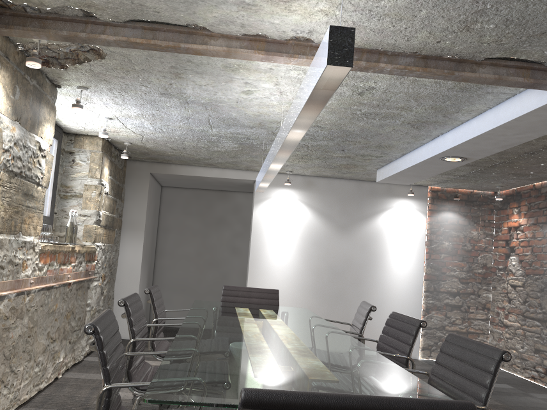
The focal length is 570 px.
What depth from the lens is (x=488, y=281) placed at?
5.38 meters

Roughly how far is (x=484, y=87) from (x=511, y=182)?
213cm

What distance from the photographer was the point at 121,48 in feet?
9.99

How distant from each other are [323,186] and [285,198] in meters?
0.50

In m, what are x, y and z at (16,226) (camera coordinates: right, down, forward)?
(-1.52, 0.13, 3.32)

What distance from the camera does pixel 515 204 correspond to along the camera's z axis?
5020mm

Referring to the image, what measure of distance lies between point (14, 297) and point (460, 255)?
14.6 feet

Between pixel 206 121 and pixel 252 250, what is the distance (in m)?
2.67

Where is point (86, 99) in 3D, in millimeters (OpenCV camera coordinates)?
(-1384, -778, 4173)

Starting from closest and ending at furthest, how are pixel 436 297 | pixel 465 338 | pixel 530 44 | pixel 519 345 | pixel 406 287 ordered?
1. pixel 465 338
2. pixel 530 44
3. pixel 519 345
4. pixel 436 297
5. pixel 406 287

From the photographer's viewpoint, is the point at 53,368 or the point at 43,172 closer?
the point at 43,172

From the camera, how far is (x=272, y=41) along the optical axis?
277 cm

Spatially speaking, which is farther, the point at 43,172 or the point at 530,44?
the point at 43,172

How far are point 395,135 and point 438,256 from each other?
2.57m

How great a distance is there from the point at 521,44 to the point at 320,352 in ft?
5.45

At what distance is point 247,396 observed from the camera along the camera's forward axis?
1.08 meters

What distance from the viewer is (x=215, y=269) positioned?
8201 millimetres

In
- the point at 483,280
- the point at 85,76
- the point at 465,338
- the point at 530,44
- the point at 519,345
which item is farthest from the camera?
the point at 483,280

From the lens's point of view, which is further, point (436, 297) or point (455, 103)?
point (436, 297)

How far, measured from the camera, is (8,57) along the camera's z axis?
3.00m

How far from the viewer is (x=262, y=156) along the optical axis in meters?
6.00

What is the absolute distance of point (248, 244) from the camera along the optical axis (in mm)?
8276

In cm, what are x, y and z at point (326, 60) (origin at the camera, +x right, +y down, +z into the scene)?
(14, -40, 157)
